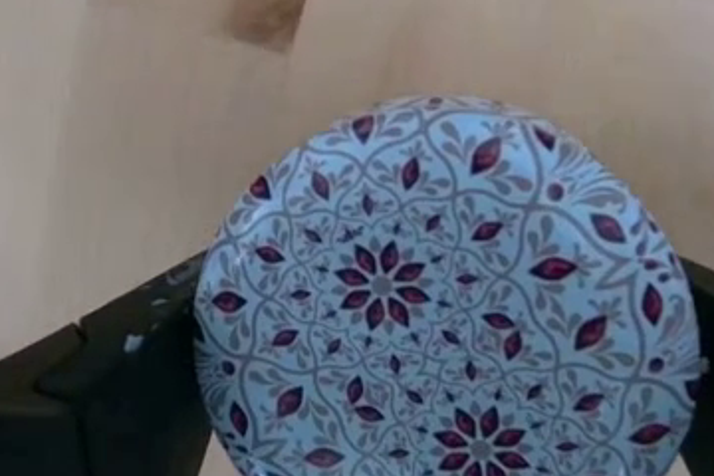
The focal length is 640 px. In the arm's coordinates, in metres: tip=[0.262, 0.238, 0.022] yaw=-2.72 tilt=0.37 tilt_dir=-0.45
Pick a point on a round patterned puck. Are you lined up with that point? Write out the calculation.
Round patterned puck: at (451, 302)
Spot straight below the gripper: (425, 267)
Offset right in the image ~ 0.007 m
Offset up in the image ~ 0.004 m
Image right, in the arm's axes = (cos(yaw), sin(yaw)) = (cos(-2.72), sin(-2.72)) = (-0.912, -0.409)
Image up, in the arm's axes = (-sin(yaw), cos(yaw)) = (0.409, -0.912)
Move = offset right * image right + offset up * image up = 0.007 * (-0.912, -0.409) + 0.004 * (0.409, -0.912) = (-0.005, -0.007) m
New position = tip + move = (0.262, 0.238) + (-0.005, -0.007) = (0.257, 0.231) m
Length of the move = sqrt((-0.005)**2 + (-0.007)**2) = 0.009 m
Lined up (within 0.02 m)? 0.009 < 0.02, so yes
